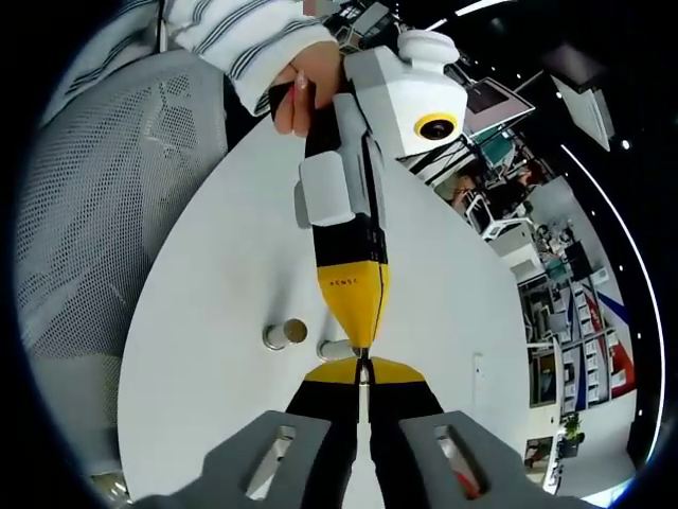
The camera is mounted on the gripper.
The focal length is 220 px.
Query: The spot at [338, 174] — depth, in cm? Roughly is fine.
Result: It's about 9 centimeters away.
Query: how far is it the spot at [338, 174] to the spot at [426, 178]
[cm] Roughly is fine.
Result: My estimate is 187 centimeters.
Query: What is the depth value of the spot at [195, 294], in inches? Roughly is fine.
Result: 7 inches, roughly.
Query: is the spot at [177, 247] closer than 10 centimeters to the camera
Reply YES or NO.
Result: NO.
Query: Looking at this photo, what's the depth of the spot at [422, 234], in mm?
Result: Estimated at 456 millimeters.
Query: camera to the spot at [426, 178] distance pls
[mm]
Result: Roughly 1731 millimeters.
